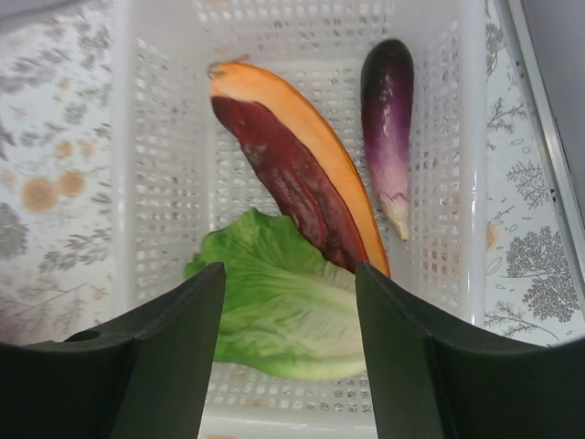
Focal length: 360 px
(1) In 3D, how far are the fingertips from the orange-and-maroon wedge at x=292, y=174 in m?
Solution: 0.187 m
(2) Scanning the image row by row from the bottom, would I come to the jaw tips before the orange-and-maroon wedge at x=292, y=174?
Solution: yes
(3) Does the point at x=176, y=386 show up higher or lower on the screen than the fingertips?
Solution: lower
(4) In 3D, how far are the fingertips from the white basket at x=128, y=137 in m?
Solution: 0.188 m
